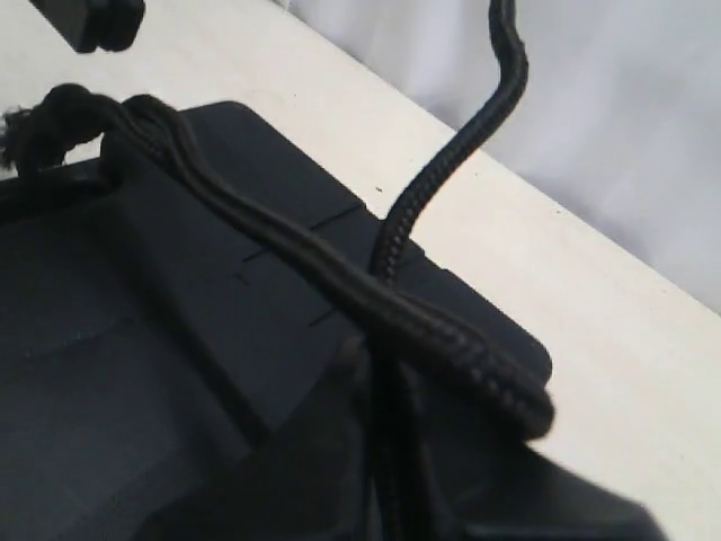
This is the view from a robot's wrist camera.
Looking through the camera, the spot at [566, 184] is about 0.473 m away.
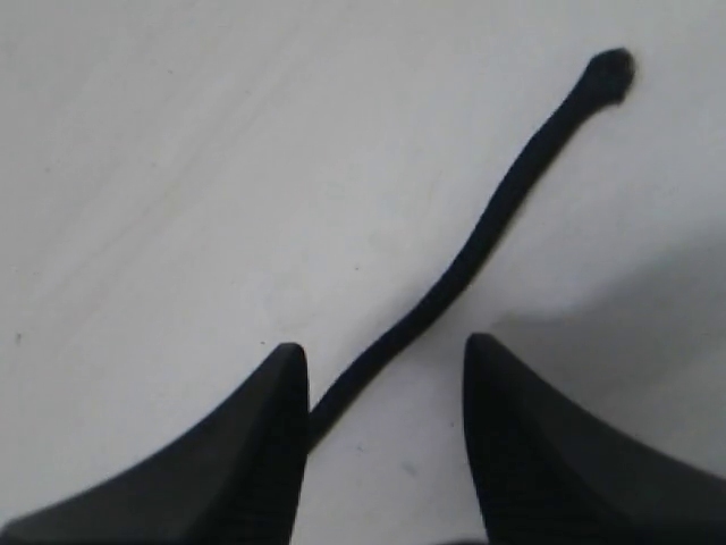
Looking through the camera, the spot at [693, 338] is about 0.130 m away.
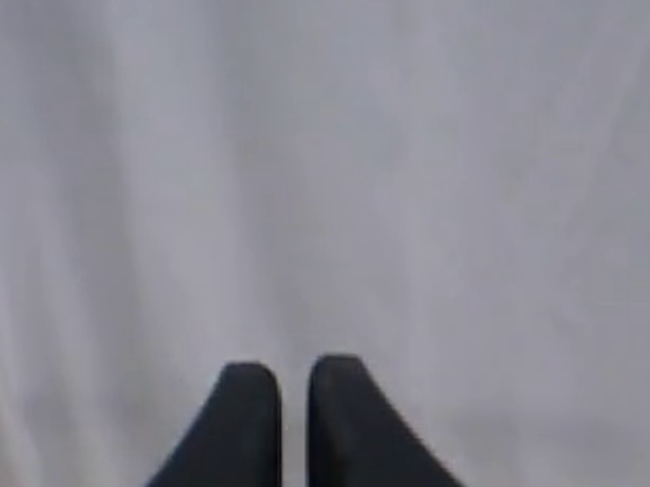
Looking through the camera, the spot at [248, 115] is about 0.689 m away.
